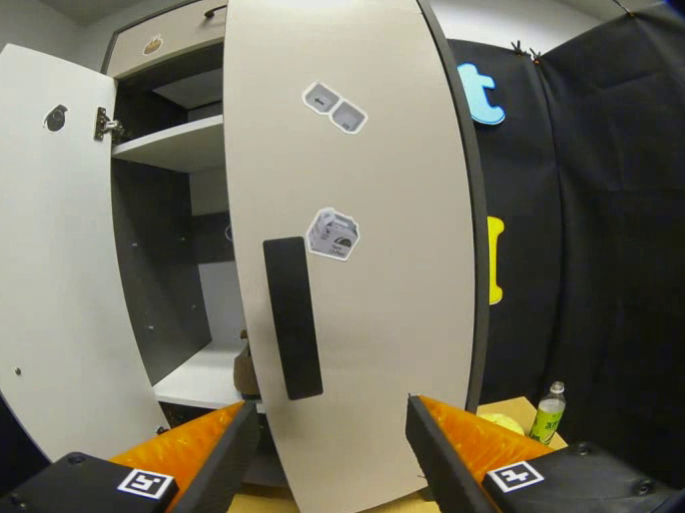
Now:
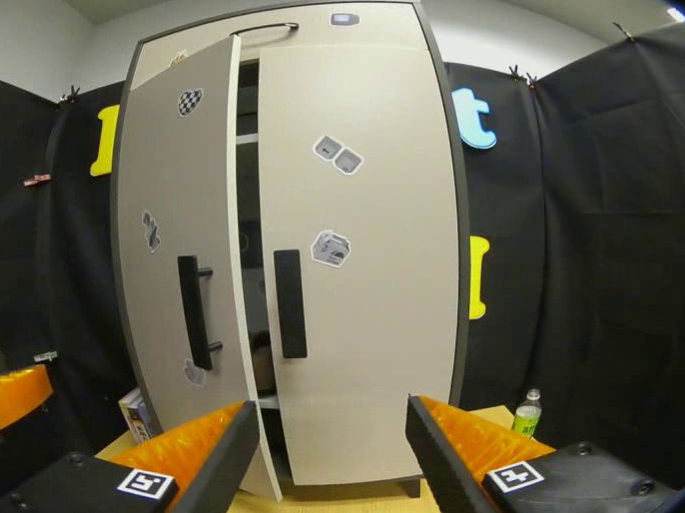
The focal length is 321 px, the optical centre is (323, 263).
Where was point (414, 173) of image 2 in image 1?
[421, 141]
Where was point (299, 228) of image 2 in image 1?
[290, 209]
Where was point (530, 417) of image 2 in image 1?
[554, 412]
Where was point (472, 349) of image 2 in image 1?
[492, 337]
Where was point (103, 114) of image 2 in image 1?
hidden
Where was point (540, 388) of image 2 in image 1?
[564, 380]
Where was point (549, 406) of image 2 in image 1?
[572, 399]
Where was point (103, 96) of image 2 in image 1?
hidden
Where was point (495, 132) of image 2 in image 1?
[503, 107]
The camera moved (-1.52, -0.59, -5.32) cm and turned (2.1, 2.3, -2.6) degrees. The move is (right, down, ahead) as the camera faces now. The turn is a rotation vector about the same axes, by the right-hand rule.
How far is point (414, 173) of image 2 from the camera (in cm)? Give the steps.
Match in image 1: (421, 141)
Lens distortion: too large to triangulate
Depth by eye: about 38.9 cm
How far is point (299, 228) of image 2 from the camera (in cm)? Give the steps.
Match in image 1: (290, 209)
Lens distortion: too large to triangulate
Depth by eye: about 38.3 cm
